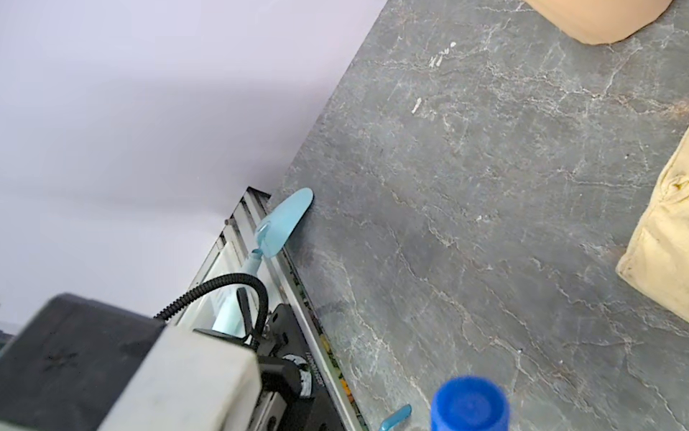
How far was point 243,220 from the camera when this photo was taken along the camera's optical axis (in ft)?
2.395

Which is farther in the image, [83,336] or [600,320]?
[600,320]

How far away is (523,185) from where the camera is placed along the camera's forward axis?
36.6cm

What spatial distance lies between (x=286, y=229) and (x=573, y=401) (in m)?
0.394

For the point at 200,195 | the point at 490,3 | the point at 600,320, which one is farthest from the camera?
the point at 200,195

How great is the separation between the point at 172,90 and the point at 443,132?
35.2 cm

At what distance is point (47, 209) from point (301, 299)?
0.332m

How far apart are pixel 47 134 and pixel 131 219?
13.4cm

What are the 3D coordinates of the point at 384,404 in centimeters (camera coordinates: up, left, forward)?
(-15.2, -3.7, 41.8)

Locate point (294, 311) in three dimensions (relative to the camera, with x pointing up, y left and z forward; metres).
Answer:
(-0.099, 0.048, 0.562)

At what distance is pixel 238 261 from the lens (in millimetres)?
699

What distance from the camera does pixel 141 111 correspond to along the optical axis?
650mm

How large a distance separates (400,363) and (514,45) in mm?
283

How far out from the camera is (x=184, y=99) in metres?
0.654

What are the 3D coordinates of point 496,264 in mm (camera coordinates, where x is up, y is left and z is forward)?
(-36, -120, 365)

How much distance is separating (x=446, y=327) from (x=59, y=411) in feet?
1.041

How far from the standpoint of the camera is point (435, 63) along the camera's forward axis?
0.501m

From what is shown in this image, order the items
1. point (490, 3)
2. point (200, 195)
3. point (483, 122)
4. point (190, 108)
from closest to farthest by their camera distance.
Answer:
point (483, 122)
point (490, 3)
point (190, 108)
point (200, 195)

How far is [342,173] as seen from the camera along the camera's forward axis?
1.887 feet

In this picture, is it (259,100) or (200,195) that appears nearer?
(259,100)

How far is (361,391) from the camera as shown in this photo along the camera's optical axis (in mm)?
445

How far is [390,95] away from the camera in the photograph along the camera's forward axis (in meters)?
0.545
